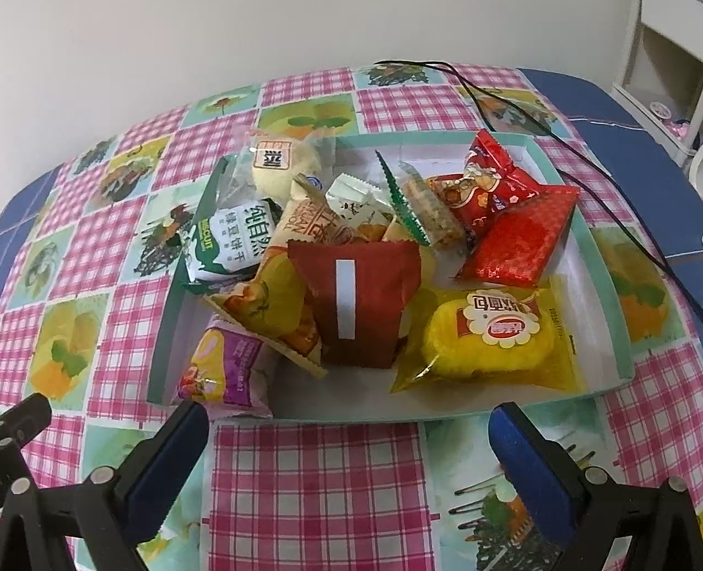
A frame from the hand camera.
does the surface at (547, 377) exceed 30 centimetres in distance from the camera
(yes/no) No
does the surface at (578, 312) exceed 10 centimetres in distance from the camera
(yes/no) Yes
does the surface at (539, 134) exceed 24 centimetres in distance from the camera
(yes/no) Yes
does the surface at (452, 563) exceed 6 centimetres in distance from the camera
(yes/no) Yes
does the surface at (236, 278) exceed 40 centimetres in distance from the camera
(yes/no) No
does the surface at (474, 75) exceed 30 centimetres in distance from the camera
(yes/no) Yes
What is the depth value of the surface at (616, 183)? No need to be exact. 27 centimetres
